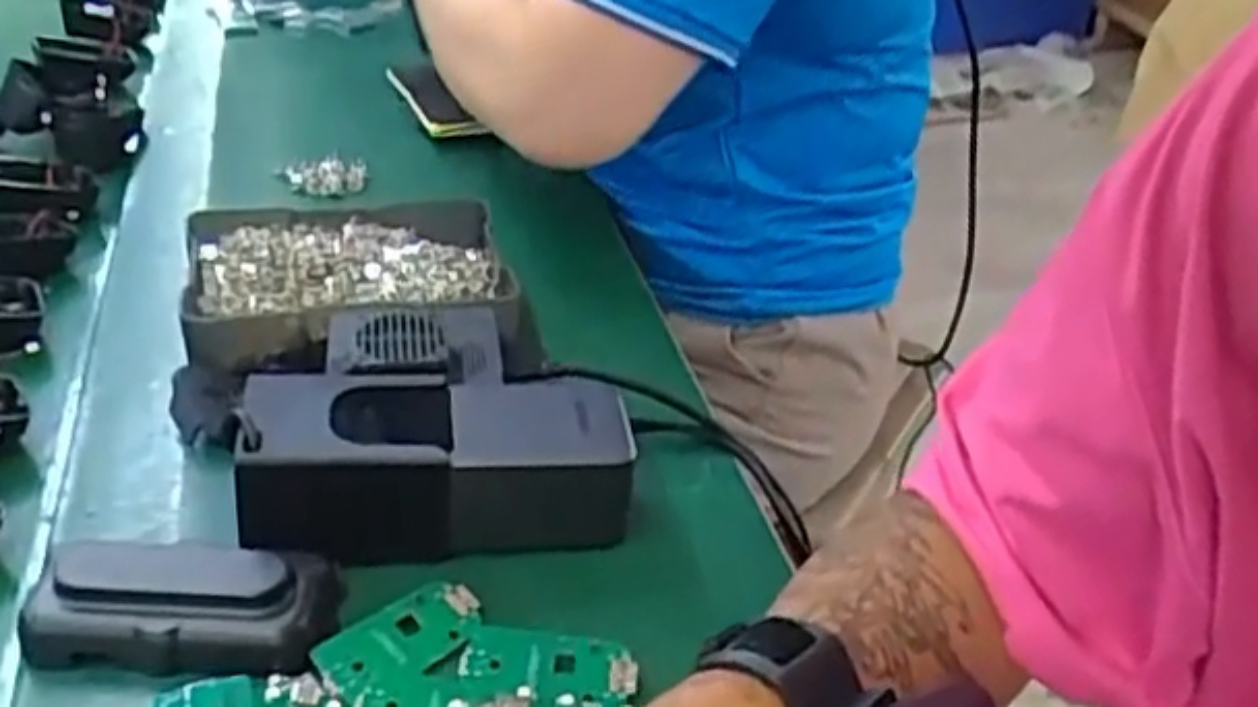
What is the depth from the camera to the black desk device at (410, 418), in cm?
51.2
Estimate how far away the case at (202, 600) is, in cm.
43.3
